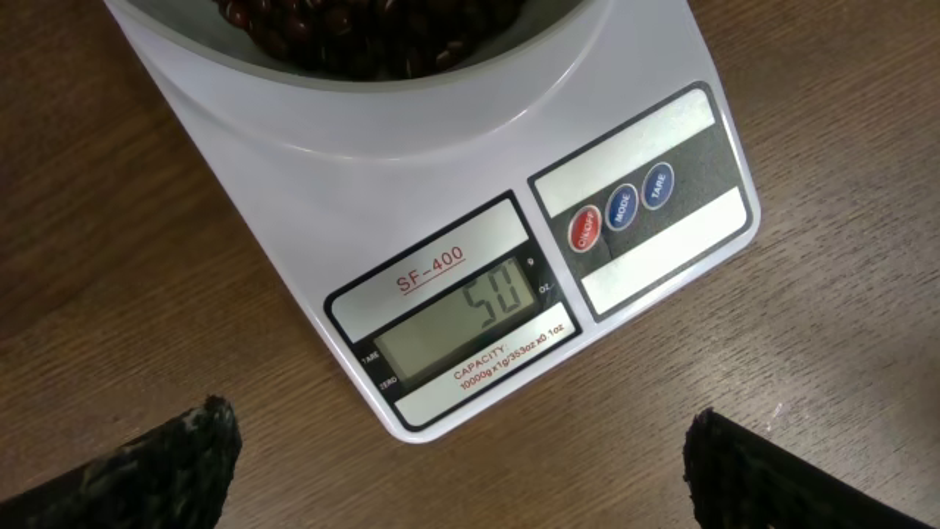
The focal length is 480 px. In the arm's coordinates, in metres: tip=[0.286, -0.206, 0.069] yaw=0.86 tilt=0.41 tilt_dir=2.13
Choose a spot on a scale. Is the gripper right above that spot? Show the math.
Scale: pixel (485, 204)
Spot straight below the gripper: (444, 356)
Error right in the image ≈ 0.011 m
Error up in the image ≈ 0.049 m
Image right, in the arm's axes = (cos(yaw), sin(yaw)) = (cos(0.86), sin(0.86)) = (0.652, 0.758)
Image up, in the arm's axes = (-sin(yaw), cos(yaw)) = (-0.758, 0.652)
Move = error right * image right + error up * image up = 0.011 * (0.652, 0.758) + 0.049 * (-0.758, 0.652) = (-0.030, 0.040) m
Target = tip + move = (0.286, -0.206) + (-0.030, 0.040) = (0.256, -0.166) m
Distance to move = sqrt((-0.030)^2 + 0.040^2) = 0.050 m
Lined up (within 0.02 m)? 0.050 >= 0.02, so no
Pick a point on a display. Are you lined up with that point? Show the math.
Display: pixel (481, 309)
Spot straight below the gripper: (444, 356)
Error right in the image ≈ 0.012 m
Error up in the image ≈ 0.015 m
Image right, in the arm's axes = (cos(yaw), sin(yaw)) = (cos(0.86), sin(0.86)) = (0.652, 0.758)
Image up, in the arm's axes = (-sin(yaw), cos(yaw)) = (-0.758, 0.652)
Move = error right * image right + error up * image up = 0.012 * (0.652, 0.758) + 0.015 * (-0.758, 0.652) = (-0.004, 0.019) m
Target = tip + move = (0.286, -0.206) + (-0.004, 0.019) = (0.282, -0.187) m
Distance to move = sqrt((-0.004)^2 + 0.019^2) = 0.019 m
Lined up (within 0.02 m)? 0.019 < 0.02, so yes
